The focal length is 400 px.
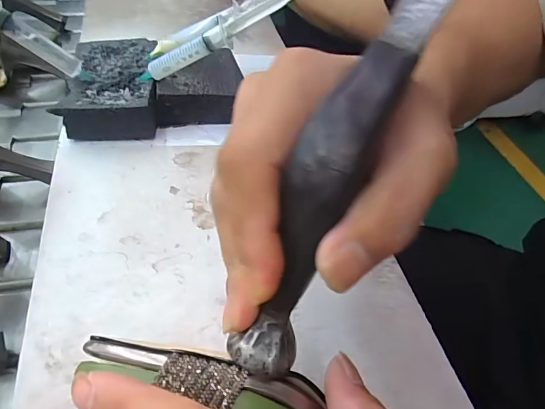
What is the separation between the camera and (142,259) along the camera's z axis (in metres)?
0.280

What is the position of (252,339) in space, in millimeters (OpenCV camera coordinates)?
(-8, 53, 157)

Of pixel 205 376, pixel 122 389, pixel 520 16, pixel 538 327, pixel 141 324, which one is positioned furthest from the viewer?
pixel 538 327

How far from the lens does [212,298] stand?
0.870 feet

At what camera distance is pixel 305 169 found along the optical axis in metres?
0.132

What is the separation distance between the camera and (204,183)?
1.102 feet

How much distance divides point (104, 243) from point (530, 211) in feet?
5.407

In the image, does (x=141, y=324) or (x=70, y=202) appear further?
(x=70, y=202)

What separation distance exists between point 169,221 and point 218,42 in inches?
6.08

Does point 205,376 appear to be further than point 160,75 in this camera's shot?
No

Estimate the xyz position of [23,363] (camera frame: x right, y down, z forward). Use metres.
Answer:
(-0.143, 0.091, 0.224)

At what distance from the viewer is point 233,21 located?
0.328 m

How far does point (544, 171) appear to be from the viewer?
4.840 ft

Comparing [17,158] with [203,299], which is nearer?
[203,299]

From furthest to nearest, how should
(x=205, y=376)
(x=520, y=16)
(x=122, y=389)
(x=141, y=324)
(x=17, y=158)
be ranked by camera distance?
(x=17, y=158), (x=520, y=16), (x=141, y=324), (x=205, y=376), (x=122, y=389)

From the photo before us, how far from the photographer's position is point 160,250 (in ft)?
0.941

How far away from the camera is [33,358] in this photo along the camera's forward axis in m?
0.226

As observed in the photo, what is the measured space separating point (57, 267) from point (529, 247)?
499 millimetres

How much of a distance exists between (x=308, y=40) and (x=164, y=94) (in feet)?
0.901

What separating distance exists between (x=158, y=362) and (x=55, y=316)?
0.389ft

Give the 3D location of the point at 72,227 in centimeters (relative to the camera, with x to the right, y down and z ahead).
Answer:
(-14.7, 1.7, 29.0)

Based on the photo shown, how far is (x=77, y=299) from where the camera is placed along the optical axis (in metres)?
0.252

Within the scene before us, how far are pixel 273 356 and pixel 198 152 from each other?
238 mm
